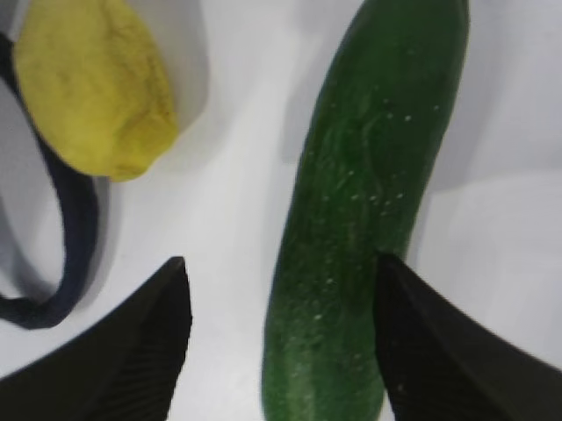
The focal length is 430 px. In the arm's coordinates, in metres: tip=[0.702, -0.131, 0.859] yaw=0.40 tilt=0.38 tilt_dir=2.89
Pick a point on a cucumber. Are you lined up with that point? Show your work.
Cucumber: at (369, 203)
Spot straight below the gripper: (284, 277)
Offset right in the picture ≈ 0.024 m
Offset up in the picture ≈ 0.023 m
Picture right, in the arm's axes = (cos(yaw), sin(yaw)) = (cos(0.40), sin(0.40)) = (0.921, 0.389)
Picture up, in the arm's axes = (-sin(yaw), cos(yaw)) = (-0.389, 0.921)
Move = offset right × picture right + offset up × picture up = 0.024 × (0.921, 0.389) + 0.023 × (-0.389, 0.921) = (0.013, 0.031) m
Goal = tip + move = (0.702, -0.131) + (0.013, 0.031) = (0.715, -0.100) m
Length of the move = √(0.013² + 0.031²) = 0.034 m
Lined up (within 0.02 m)? 0.034 ≥ 0.02, so no
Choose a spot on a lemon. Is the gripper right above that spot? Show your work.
Lemon: at (92, 87)
Spot straight below the gripper: (284, 277)
Offset right in the picture ≈ -0.076 m
Offset up in the picture ≈ 0.055 m
Picture right, in the arm's axes = (cos(yaw), sin(yaw)) = (cos(0.40), sin(0.40)) = (0.921, 0.389)
Picture up, in the arm's axes = (-sin(yaw), cos(yaw)) = (-0.389, 0.921)
Move = offset right × picture right + offset up × picture up = -0.076 × (0.921, 0.389) + 0.055 × (-0.389, 0.921) = (-0.091, 0.021) m
Goal = tip + move = (0.702, -0.131) + (-0.091, 0.021) = (0.611, -0.110) m
Length of the move = √((-0.091)² + 0.021²) = 0.093 m
Lined up (within 0.02 m)? 0.093 ≥ 0.02, so no
